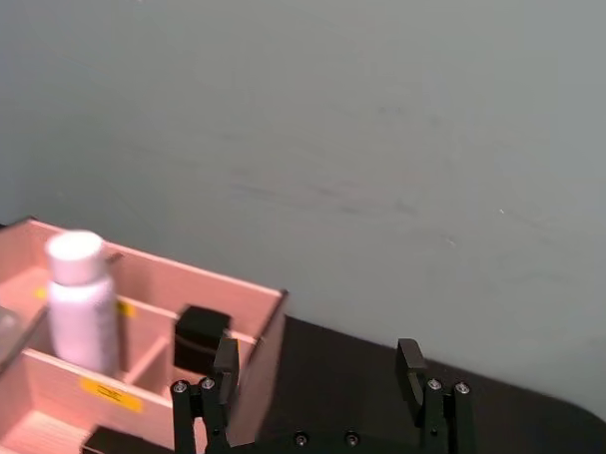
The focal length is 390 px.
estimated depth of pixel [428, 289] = 0.476 metres.
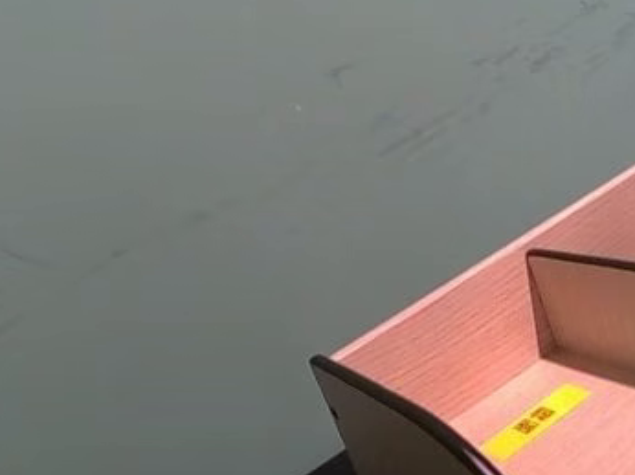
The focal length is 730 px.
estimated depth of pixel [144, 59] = 0.376 metres.
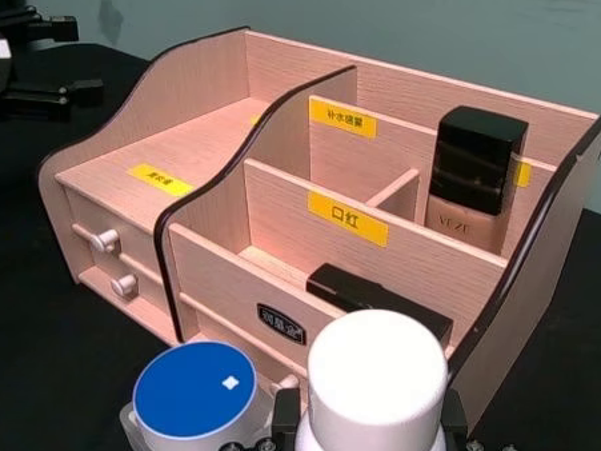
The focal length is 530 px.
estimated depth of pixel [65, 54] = 0.832 metres.
